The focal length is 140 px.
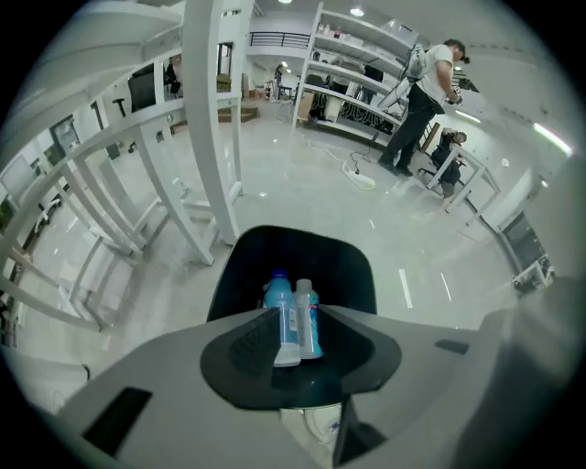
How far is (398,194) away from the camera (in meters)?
1.005

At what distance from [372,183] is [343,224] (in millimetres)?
614

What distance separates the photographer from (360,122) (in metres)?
2.048

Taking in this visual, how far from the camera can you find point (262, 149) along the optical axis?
103.5 cm

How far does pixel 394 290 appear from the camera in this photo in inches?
18.54

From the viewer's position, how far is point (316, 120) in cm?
170.4

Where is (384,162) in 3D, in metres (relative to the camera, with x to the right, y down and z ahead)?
(1.064, -0.905, 1.376)

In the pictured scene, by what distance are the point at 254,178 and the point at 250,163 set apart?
20.6 cm

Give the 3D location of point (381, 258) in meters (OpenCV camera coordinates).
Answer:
(0.382, 0.094, 0.555)

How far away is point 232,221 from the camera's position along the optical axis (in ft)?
1.227

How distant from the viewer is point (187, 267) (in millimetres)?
395

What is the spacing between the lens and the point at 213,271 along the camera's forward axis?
0.406 meters

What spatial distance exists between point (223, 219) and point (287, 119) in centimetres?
280.4

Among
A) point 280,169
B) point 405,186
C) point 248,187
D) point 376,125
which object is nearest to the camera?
point 248,187

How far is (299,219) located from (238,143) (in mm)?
396

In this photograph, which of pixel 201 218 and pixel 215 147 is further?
pixel 201 218

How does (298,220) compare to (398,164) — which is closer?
(298,220)

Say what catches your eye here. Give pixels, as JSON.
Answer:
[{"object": "black bin", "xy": [352, 267]}]
